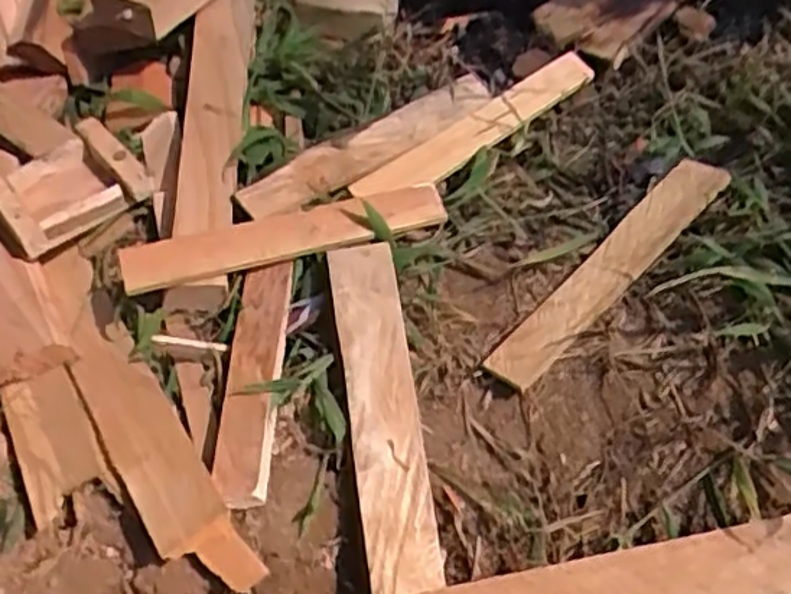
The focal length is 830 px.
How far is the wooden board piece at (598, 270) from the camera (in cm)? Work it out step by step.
Edges: (713, 166), (501, 380)
Real size: about 25.0 cm
Size in pixels = sqrt((713 - 501)^2 + (380 - 166)^2) = 301 px
Depth = focal length * real size / size in pixels = 830 * 25.0 / 301 = 68.9 cm
